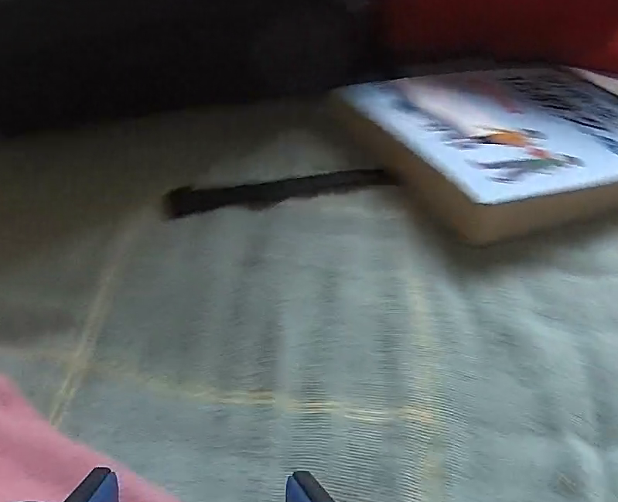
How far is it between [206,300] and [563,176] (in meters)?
0.230

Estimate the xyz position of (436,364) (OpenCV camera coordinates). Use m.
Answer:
(0.057, 0.048, 0.245)

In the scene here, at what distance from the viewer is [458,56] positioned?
0.520 meters

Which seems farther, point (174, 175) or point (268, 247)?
point (174, 175)

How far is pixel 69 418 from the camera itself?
212 mm

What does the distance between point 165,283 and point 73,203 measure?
0.354 feet

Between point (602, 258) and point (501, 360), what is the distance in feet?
0.394

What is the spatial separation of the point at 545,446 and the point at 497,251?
127 mm

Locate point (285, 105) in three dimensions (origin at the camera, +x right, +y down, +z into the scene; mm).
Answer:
(-16, -115, 447)

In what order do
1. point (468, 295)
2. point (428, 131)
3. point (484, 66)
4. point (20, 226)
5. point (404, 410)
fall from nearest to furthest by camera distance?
point (404, 410) < point (468, 295) < point (20, 226) < point (428, 131) < point (484, 66)

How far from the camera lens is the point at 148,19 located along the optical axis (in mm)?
345

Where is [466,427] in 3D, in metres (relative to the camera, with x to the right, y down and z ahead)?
(0.066, 0.068, 0.218)

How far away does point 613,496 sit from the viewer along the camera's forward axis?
0.631 feet

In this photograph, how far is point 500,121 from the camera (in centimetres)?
39.4

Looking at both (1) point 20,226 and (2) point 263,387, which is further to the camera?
(1) point 20,226

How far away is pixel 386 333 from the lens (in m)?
0.259

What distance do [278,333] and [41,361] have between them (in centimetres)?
10.9

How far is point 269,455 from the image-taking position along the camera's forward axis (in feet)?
0.673

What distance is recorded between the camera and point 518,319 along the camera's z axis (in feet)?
0.886

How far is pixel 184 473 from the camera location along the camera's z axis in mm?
196

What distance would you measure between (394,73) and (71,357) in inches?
14.22

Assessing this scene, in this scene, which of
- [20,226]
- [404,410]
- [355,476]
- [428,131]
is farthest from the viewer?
[428,131]

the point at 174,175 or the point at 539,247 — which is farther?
the point at 174,175
